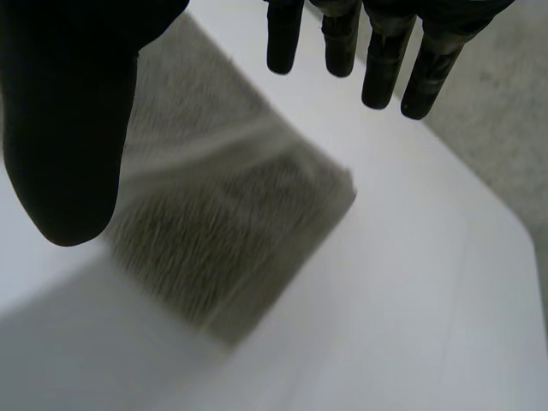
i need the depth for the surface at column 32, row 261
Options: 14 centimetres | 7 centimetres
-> 14 centimetres
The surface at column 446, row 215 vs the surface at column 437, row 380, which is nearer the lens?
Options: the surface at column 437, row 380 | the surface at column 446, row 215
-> the surface at column 437, row 380
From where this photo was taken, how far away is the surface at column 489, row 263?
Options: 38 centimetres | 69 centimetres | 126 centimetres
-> 38 centimetres
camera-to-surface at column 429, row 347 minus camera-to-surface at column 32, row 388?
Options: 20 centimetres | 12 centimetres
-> 12 centimetres
